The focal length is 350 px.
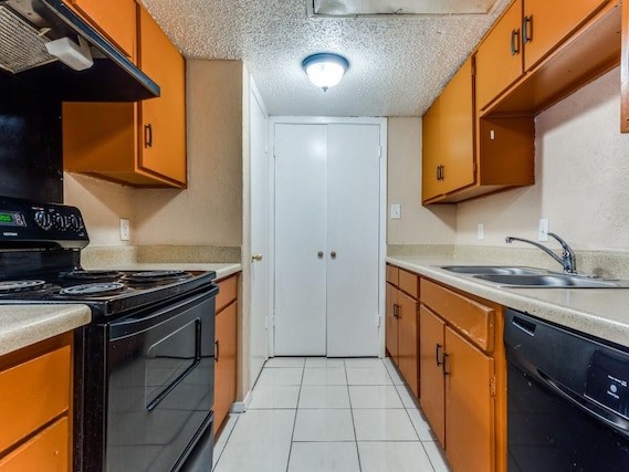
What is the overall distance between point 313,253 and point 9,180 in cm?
207

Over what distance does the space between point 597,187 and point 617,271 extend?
34 centimetres

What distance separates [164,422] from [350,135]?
2.52 m

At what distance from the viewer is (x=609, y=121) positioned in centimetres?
132

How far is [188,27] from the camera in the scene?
1.72 m

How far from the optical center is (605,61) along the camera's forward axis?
49.9 inches

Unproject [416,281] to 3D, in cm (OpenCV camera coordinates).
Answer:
(59, 26, 201)

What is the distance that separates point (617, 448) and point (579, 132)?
4.41ft

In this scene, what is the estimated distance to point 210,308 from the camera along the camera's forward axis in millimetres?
1377

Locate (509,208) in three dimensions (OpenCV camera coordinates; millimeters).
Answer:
(1130, -160, 2018)

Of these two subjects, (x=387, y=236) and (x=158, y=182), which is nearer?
(x=158, y=182)

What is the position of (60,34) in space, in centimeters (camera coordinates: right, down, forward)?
(-70, -55, 97)

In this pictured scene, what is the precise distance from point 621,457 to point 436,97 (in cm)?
242

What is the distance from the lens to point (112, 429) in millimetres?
757

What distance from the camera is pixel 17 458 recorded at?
575 mm

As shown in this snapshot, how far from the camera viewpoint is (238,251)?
2050mm

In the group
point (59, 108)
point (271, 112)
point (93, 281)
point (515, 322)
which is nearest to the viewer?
point (515, 322)

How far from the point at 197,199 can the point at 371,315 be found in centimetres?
173

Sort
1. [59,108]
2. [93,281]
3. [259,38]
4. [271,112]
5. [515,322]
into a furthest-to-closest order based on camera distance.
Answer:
1. [271,112]
2. [259,38]
3. [59,108]
4. [93,281]
5. [515,322]

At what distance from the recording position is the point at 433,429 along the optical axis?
165 centimetres

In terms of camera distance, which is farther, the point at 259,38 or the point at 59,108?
the point at 259,38

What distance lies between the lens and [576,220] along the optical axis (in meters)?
1.48

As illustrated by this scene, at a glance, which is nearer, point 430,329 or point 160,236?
point 430,329
